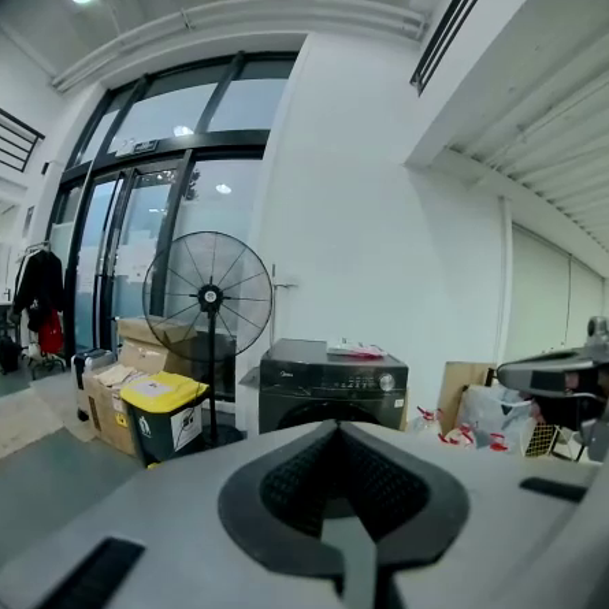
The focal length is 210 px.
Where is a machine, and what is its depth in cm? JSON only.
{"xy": [331, 378], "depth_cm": 76.7}
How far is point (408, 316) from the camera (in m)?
1.596
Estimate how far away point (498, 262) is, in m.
1.700
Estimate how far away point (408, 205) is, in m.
1.551
